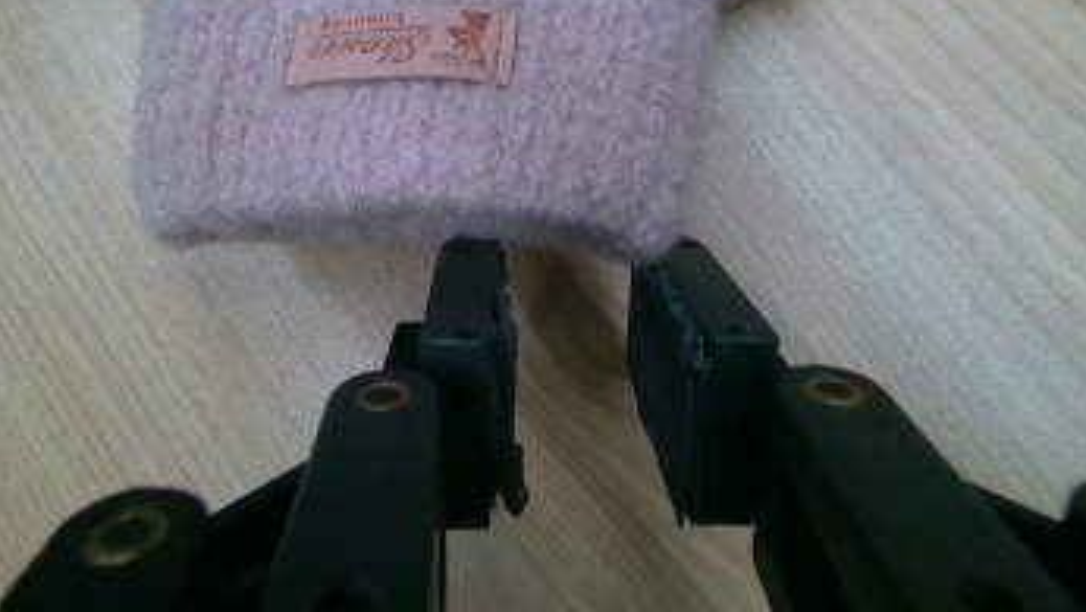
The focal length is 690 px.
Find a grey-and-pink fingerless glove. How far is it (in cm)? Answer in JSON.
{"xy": [359, 117], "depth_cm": 9.0}
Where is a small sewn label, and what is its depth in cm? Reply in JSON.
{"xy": [412, 39], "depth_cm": 9.0}
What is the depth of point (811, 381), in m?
0.070
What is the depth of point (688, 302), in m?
0.078
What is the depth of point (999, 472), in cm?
10.9
